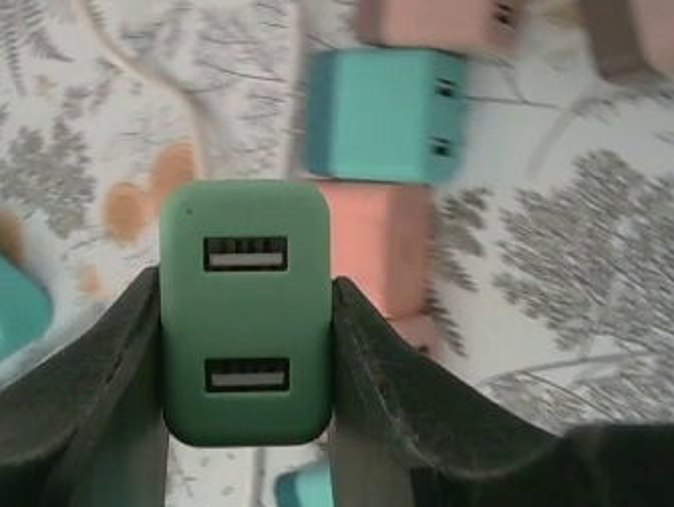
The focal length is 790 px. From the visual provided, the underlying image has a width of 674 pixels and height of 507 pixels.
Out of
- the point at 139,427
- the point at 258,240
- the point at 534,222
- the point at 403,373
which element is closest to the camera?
the point at 139,427

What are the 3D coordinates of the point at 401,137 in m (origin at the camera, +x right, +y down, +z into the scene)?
(0.019, -0.035, 0.237)

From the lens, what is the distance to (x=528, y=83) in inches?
9.45

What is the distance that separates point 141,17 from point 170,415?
294mm

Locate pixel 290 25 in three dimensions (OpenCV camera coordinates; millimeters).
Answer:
(-17, -82, 279)

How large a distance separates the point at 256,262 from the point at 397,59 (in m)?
0.132

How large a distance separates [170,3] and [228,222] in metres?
0.239

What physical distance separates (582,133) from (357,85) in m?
0.067

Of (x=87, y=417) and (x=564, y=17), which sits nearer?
(x=87, y=417)

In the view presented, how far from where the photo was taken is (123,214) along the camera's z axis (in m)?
0.355

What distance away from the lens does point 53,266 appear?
39.2cm

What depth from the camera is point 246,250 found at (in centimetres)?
12.2

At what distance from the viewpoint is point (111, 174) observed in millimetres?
360

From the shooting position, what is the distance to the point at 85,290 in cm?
37.7

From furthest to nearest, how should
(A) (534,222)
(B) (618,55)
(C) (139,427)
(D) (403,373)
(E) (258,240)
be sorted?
(A) (534,222) > (B) (618,55) > (E) (258,240) > (D) (403,373) > (C) (139,427)

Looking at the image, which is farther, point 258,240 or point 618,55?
point 618,55

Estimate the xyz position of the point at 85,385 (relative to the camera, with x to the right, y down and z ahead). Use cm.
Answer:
(-2.8, 1.5, 8.7)

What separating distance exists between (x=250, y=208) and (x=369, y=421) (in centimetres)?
4.9

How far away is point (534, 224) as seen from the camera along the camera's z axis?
24.3 centimetres

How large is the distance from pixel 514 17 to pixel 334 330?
150 mm

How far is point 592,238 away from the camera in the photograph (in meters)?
0.233

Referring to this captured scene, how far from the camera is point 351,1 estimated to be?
27.4 cm
